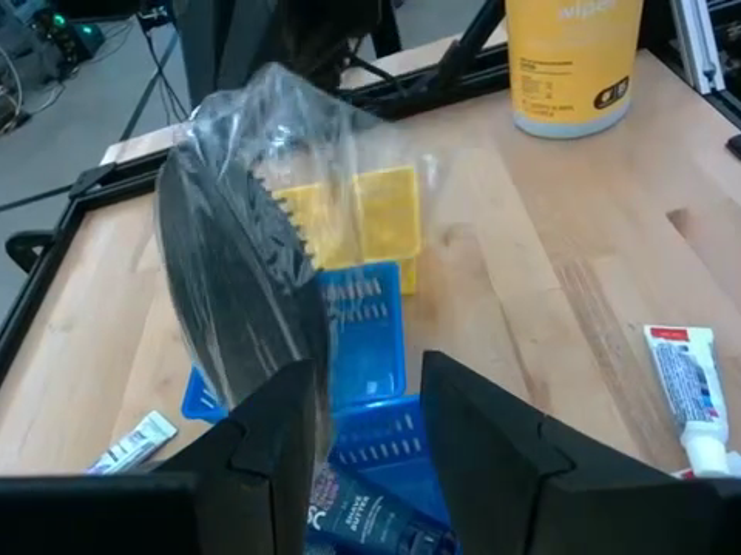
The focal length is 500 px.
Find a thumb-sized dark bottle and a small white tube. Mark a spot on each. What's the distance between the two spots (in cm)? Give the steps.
Thumb-sized dark bottle: pixel (362, 517), depth ≈ 26.0 cm
Small white tube: pixel (683, 355), depth ≈ 30.0 cm
Offset across the image ≈ 21.3 cm
Depth offset = 30.0 − 26.0 = 4.0 cm
Straight-line distance = √(offset across the image² + depth offset²) = √(21.3² + 4.0²) = 21.7 cm
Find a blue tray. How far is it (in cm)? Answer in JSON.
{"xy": [365, 321], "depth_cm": 40.5}
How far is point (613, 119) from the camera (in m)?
0.463
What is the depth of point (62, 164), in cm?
308.7
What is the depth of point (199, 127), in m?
0.123
